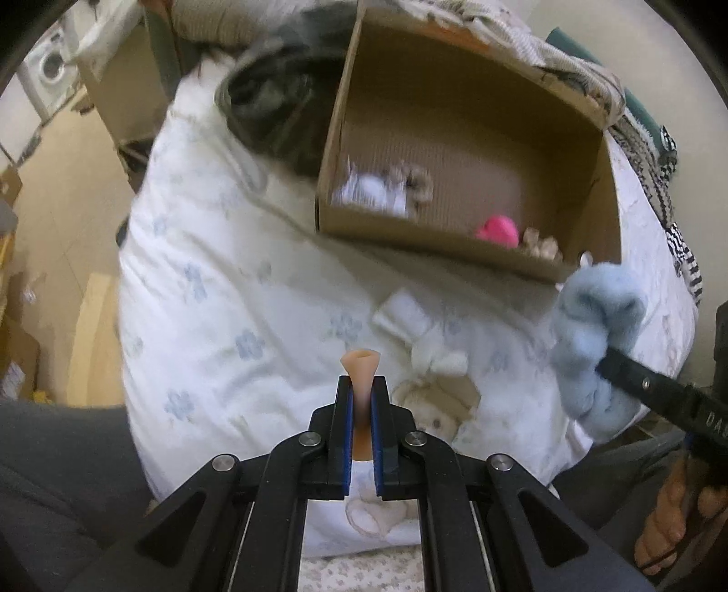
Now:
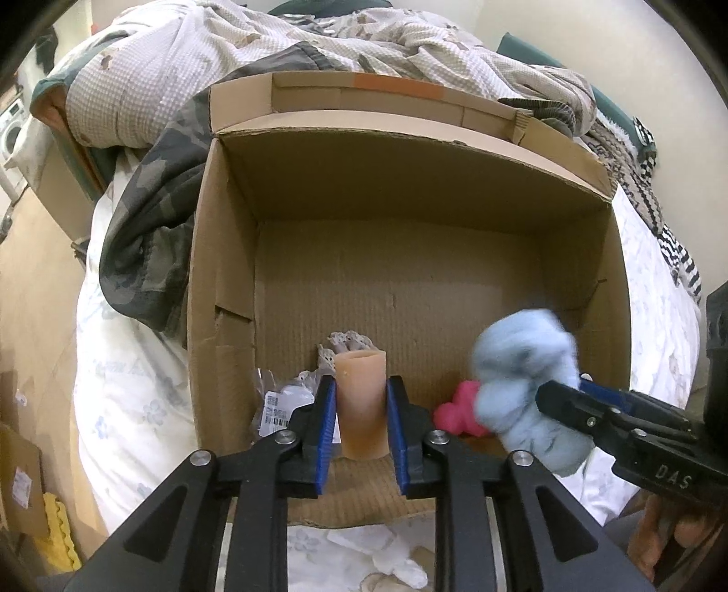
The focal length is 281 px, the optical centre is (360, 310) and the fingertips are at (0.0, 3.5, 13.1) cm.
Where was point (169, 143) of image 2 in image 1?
[285, 32]
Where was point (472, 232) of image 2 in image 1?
[502, 136]
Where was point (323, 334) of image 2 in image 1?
[391, 161]
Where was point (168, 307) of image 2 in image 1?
[274, 121]
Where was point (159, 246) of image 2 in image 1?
[271, 87]
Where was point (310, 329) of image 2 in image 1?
[382, 156]
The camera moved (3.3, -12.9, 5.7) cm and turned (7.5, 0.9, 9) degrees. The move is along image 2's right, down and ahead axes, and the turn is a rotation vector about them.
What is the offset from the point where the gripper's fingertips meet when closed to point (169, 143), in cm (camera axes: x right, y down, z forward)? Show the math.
Match in image 1: (285, 32)
Lens distortion: large, but it has little effect on this depth
Without the rotation = (285, 32) rotated by (-7.5, -0.9, -9) degrees = (253, 109)
Parallax in x = 253 − 169 = 84 px
Pixels from centre = 253 − 360 = -107 px
Depth = (focal length × move right − pixels from centre × move ahead) ÷ parallax = (281 × 3.3 − (-107) × 5.7) ÷ 84 = (927.3 − (-609.9)) ÷ 84 = 1537.2 ÷ 84 = 18.3 cm
Right of the camera ≈ -18.0 cm
Down from the camera ≈ -15.7 cm
From the fingertips = (right, down, depth) − fingertips = (-18.0, -15.7, 18.3) − (0.0, 3.5, 13.1) = (-18.0, -19.2, 5.2) cm
Between the fingers? no
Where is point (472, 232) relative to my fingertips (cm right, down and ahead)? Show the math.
Match in image 1: (502, 136)
Lens distortion: too large to triangulate
Depth by eye ≈ 23.3 cm
Right of the camera ≈ 10.0 cm
Down from the camera ≈ -7.0 cm
From the fingertips = (right, down, depth) − fingertips = (10.0, -7.0, 23.3) − (0.0, 3.5, 13.1) = (10.0, -10.5, 10.2) cm
Between the fingers? no
